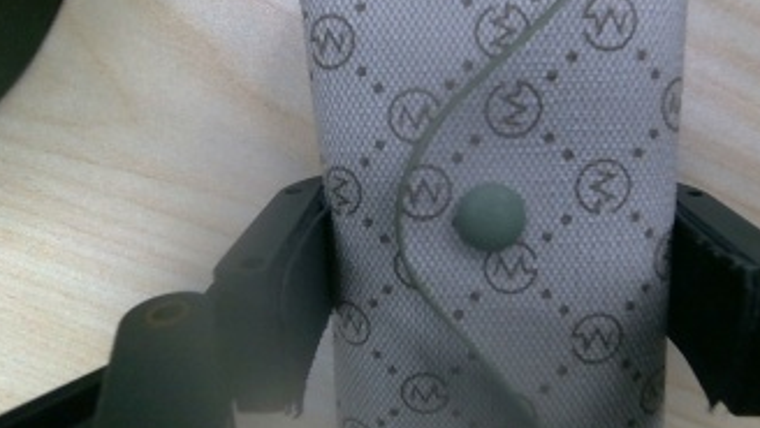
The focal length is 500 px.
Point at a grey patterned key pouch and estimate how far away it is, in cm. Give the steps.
Position in the image: (494, 58)
Edge pixels: (325, 180), (675, 180)
Size in pixels = 675 - 325 = 350 px
Real size ≈ 4.9 cm
Distance = focal length × real size / size in pixels = 500 × 4.9 / 350 = 7.0 cm
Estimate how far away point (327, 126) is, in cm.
7.0
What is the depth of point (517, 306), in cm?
6.8
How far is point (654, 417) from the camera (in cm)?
7.4
